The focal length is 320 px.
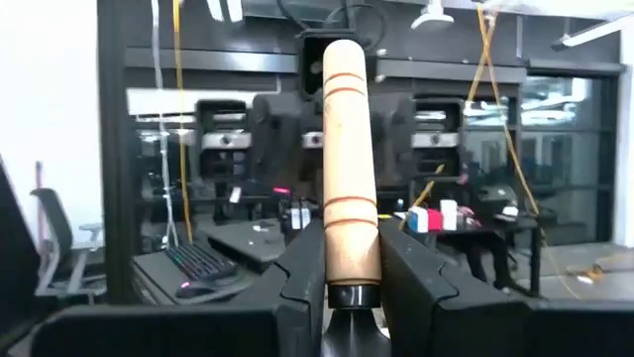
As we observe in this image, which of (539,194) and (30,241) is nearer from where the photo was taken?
(30,241)

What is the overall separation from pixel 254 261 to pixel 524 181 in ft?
13.021

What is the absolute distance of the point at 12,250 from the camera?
242.9 centimetres

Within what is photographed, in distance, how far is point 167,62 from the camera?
10.942 ft

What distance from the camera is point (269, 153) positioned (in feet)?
0.682

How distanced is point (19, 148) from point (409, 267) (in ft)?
13.493

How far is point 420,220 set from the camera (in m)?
2.414

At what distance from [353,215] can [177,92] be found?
3785mm

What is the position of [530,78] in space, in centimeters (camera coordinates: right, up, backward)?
(263.9, 126.5, -405.7)

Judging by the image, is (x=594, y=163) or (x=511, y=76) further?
(x=594, y=163)

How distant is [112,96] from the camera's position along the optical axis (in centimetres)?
60.3

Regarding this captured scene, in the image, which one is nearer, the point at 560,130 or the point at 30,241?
the point at 30,241

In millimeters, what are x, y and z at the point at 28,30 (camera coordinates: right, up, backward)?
(-2702, 1350, -2910)

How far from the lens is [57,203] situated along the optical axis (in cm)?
246.6

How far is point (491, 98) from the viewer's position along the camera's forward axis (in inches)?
154.25

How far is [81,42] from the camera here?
302.6 centimetres

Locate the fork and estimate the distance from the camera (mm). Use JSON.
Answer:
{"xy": [351, 178], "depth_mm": 102}

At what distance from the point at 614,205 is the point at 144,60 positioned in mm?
6141
